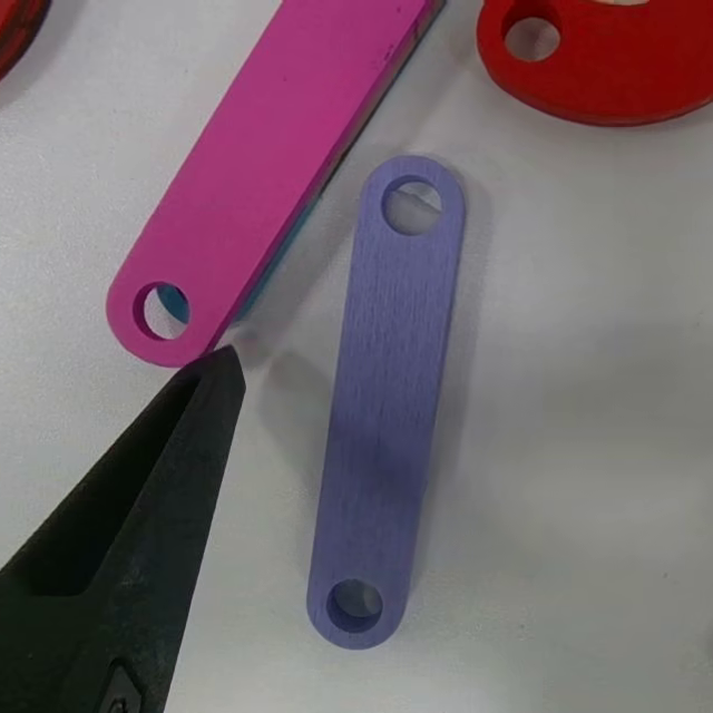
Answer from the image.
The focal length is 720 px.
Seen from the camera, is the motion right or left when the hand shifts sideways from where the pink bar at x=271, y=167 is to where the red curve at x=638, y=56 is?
Right.
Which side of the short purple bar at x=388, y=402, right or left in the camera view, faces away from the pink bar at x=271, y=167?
Right.
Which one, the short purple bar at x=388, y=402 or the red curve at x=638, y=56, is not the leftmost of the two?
The red curve.
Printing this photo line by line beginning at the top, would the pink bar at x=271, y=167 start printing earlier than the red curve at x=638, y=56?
No.
